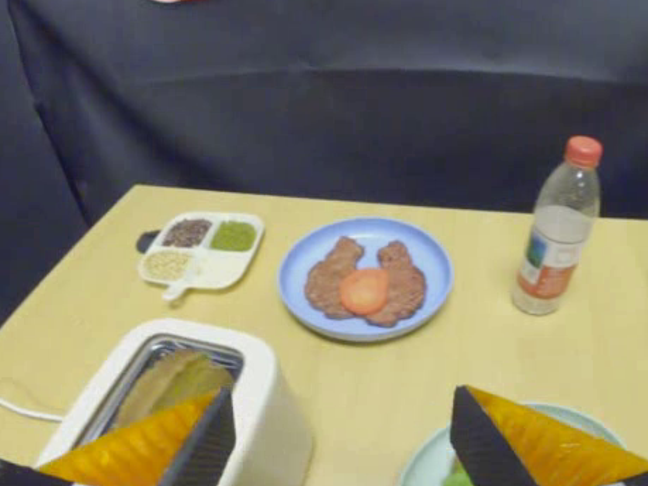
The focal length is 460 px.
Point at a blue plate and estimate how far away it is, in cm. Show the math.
Position in the image: (373, 230)
Opposite edges: (278, 280), (451, 280)
Apparent size = 451 − 278 = 173 px
Actual size ≈ 20.6 cm
Distance from the camera = focal length × actual size / apparent size = 460 × 20.6 / 173 = 54.8 cm
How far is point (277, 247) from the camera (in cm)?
62.6
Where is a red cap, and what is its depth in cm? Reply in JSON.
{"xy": [580, 146], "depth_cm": 36.2}
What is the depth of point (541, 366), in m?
0.411
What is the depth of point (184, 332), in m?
0.285
